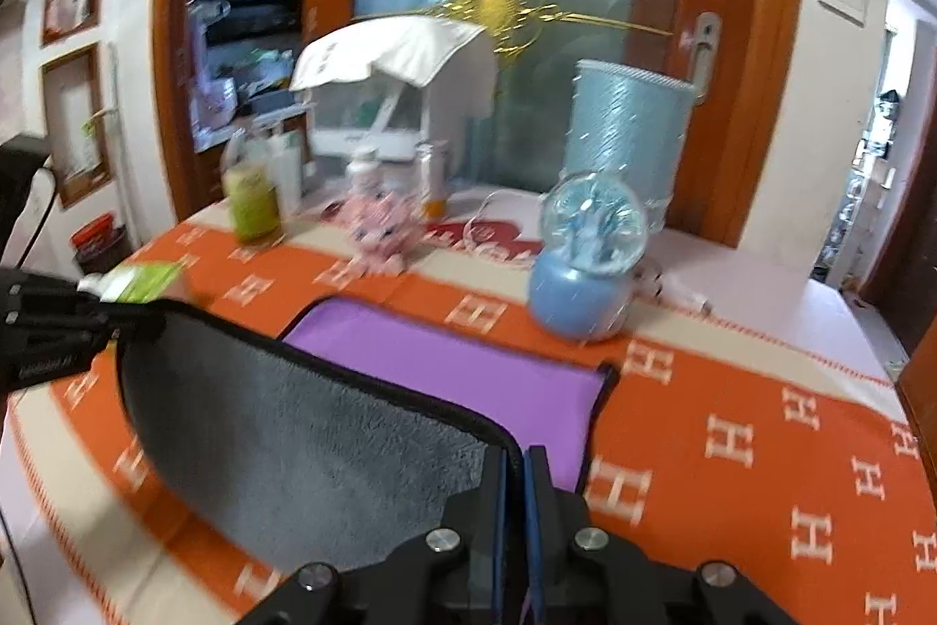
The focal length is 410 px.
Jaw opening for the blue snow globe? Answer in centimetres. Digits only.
8.6
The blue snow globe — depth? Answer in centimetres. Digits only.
34.1
